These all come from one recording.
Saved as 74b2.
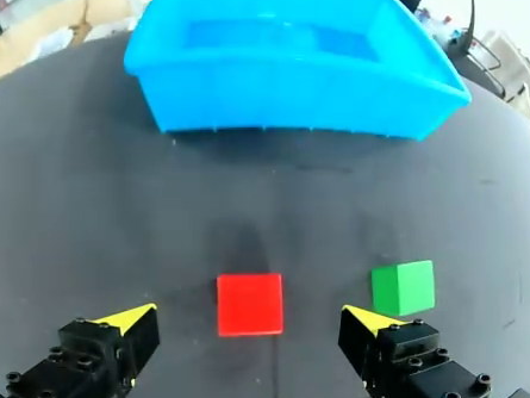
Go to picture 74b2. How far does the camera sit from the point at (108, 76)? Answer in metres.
Depth: 0.182 m.
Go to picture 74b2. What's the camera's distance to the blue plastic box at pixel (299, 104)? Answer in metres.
It's roughly 0.150 m from the lens.
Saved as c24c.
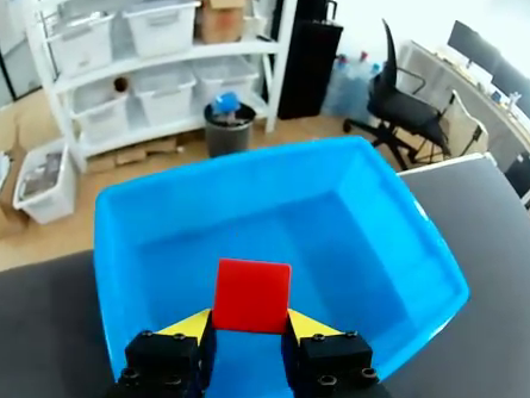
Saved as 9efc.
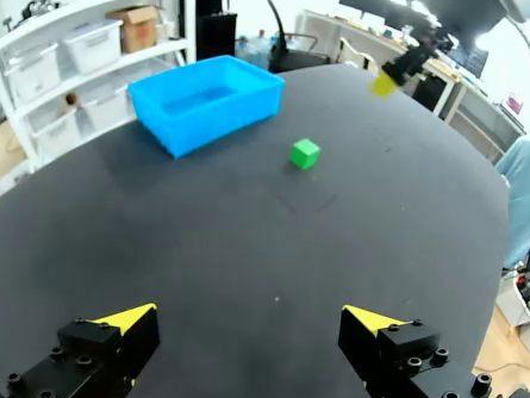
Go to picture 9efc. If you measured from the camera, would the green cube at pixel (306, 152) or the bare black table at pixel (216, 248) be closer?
The bare black table is in front.
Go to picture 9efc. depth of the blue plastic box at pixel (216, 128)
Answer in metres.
0.374 m or so.
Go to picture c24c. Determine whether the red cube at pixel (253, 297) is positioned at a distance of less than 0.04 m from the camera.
no
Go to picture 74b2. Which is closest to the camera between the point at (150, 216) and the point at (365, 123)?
The point at (150, 216) is closest.
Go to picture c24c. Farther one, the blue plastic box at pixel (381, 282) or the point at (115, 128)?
The point at (115, 128) is more distant.
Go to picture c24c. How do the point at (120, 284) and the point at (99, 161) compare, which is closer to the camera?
That's the point at (120, 284).
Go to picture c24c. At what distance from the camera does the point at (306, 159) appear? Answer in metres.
Its depth is about 0.203 m.
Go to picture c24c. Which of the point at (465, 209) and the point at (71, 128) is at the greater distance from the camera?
The point at (71, 128) sits farther back.
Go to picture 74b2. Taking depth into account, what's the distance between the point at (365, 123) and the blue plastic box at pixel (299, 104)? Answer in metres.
Approximately 0.057 m.
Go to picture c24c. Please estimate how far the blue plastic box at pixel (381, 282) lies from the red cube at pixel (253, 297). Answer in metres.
About 0.152 m.
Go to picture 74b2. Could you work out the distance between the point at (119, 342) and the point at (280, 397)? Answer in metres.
My estimate is 0.104 m.
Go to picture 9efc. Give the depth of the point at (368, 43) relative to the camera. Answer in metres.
Its depth is about 2.193 m.
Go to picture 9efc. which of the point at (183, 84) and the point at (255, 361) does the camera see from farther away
The point at (183, 84) is the farther one.
